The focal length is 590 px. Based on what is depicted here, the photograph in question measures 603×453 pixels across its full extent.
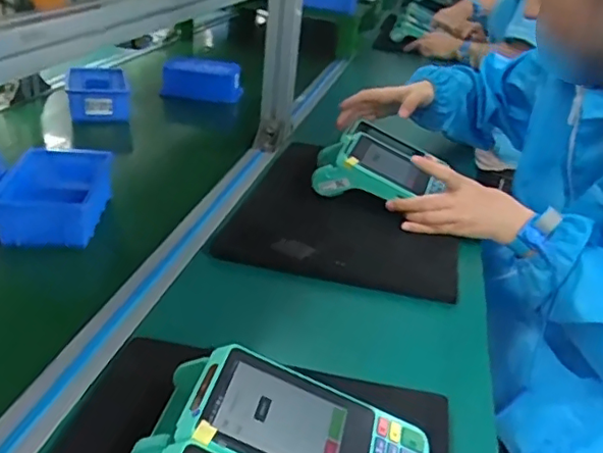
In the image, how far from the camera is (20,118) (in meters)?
0.934

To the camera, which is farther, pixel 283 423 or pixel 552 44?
pixel 552 44

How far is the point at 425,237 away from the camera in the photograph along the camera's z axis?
67.6 centimetres

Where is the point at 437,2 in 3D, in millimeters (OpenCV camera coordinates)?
(513, -844, 2229)

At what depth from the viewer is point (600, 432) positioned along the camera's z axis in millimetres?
790

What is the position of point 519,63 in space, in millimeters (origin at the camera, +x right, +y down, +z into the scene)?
(327, -243, 882)

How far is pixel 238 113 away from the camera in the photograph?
108.5cm

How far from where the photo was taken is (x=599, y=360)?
0.650 m

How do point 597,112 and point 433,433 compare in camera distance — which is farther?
point 597,112

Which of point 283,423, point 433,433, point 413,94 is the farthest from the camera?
point 413,94

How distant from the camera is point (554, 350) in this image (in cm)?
74.3

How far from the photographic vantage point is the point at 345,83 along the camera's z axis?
1524 millimetres

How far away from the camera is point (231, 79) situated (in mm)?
1042

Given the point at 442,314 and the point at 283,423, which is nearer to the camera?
the point at 283,423

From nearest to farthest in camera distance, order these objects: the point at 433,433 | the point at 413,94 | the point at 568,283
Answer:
the point at 433,433
the point at 568,283
the point at 413,94

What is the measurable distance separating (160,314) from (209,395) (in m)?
0.241

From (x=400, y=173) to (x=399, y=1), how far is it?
177.5 cm

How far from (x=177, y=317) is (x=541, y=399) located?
1.579 ft

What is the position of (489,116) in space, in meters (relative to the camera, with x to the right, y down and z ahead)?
(0.308, -0.179, 0.966)

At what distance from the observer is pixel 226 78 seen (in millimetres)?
1038

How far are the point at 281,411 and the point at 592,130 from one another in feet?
1.766

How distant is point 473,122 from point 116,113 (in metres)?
0.563

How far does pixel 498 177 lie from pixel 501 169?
0.028 meters
